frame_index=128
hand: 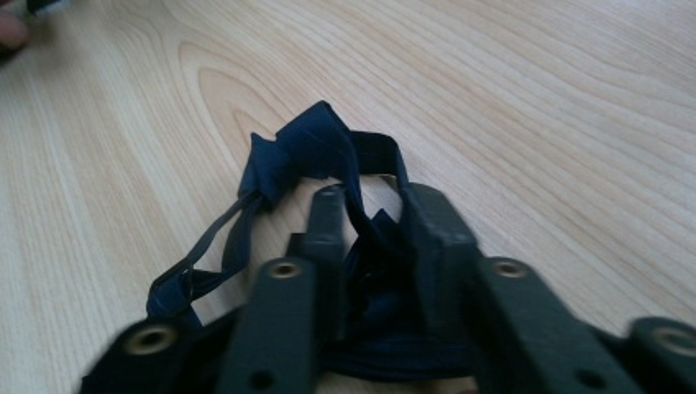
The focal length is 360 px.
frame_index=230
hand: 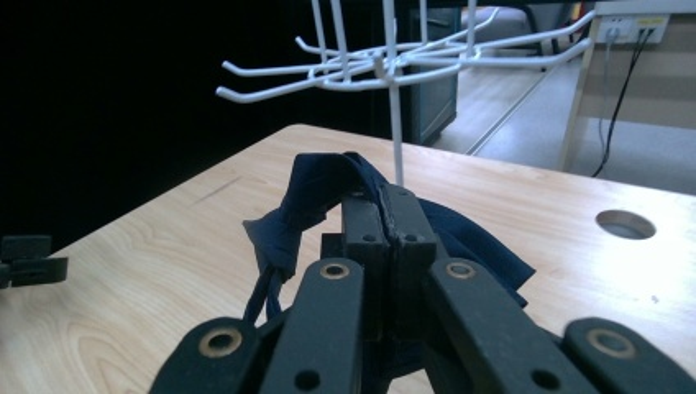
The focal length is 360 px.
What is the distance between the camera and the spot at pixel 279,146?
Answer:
62.1 cm
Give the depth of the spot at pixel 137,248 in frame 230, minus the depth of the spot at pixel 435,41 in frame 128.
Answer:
26.5 cm
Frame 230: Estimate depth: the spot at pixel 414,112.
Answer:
156.1 cm
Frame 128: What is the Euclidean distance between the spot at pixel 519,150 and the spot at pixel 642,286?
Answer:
5.4 cm
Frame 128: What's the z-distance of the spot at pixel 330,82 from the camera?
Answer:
15.7 cm
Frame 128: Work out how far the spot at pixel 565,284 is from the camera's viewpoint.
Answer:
10.1 cm
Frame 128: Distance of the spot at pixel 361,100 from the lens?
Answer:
14.8 cm
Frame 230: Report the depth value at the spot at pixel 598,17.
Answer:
111.0 cm
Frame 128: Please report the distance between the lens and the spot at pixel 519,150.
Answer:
12.5 cm
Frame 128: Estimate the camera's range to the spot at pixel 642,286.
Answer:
9.8 cm
